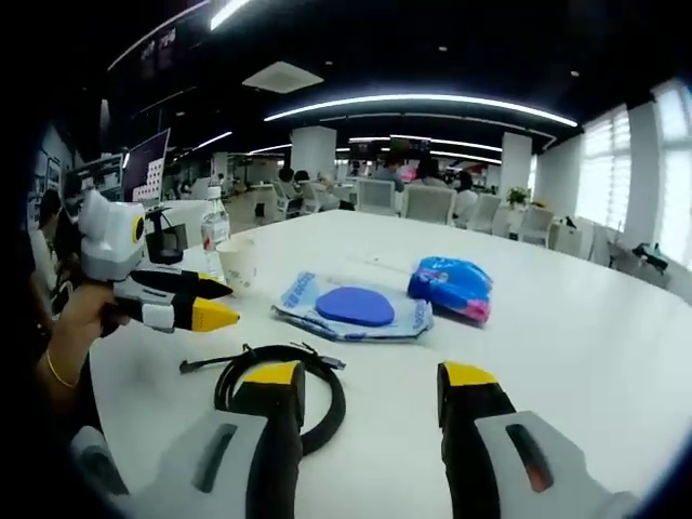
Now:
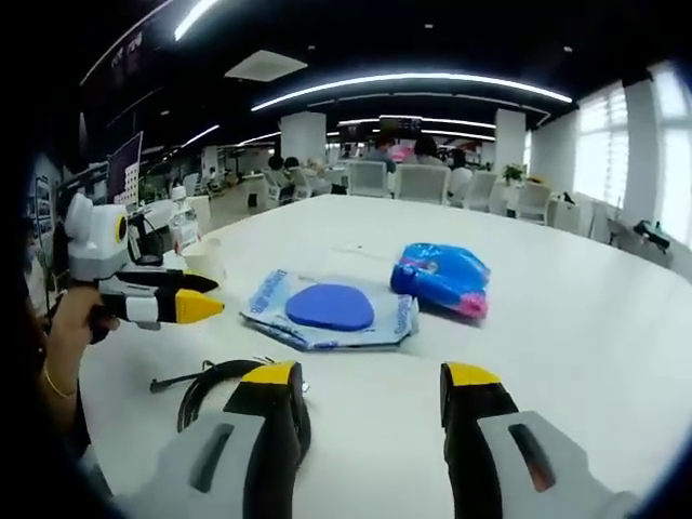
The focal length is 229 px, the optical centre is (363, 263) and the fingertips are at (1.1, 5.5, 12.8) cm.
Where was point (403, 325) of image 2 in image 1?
[420, 322]
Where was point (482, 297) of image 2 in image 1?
[486, 303]
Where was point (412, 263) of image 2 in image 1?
[427, 273]
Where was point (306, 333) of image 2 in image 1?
[335, 326]
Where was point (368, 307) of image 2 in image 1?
[389, 308]
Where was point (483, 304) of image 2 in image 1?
[486, 309]
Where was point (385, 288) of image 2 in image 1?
[403, 293]
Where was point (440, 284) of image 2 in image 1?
[451, 291]
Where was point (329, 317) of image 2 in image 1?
[355, 314]
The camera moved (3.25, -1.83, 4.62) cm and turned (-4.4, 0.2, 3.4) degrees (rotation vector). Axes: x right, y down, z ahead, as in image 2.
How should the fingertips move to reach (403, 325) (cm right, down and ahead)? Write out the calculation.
Match in image 1: (420, 322)
Lens distortion: small
Corrected for the turn = (420, 322) rotated by (4.4, -0.2, -3.4) degrees = (421, 300)
Disparity in y = 300 - 325 = -25 px
Pixels from centre = 300 - 263 = 37 px
Depth = (focal length * move down - pixels from centre * move ahead) / disparity = (229 * (-1.83) - 37 * 4.62) / (-25) = (-419.07 - 170.94) / (-25) = -590.01 / (-25) = 23.6 cm
Right of the camera ~ 4.3 cm
Down from the camera ~ 6.6 cm
Offset = (right, down, depth) - fingertips = (4.3, 6.6, 23.6) - (1.1, 5.5, 12.8) = (3.2, 1.1, 10.8) cm
Would closing now pinch that exact spot? no
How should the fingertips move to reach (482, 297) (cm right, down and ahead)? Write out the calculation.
Match in image 1: (486, 303)
Lens distortion: significant, but it mostly cancels in the depth
Corrected for the turn = (486, 303) rotated by (4.4, -0.2, -3.4) degrees = (485, 278)
Disparity in y = 278 - 297 = -19 px
Pixels from centre = 278 - 263 = 15 px
Depth = (focal length * move down - pixels from centre * move ahead) / disparity = (229 * (-1.83) - 15 * 4.62) / (-19) = (-419.07 - 69.3) / (-19) = -488.37 / (-19) = 25.7 cm
Right of the camera ~ 14.9 cm
Down from the camera ~ 4.3 cm
Offset = (right, down, depth) - fingertips = (14.9, 4.3, 25.7) - (1.1, 5.5, 12.8) = (13.8, -1.2, 12.9) cm
Would closing now pinch that exact spot? no
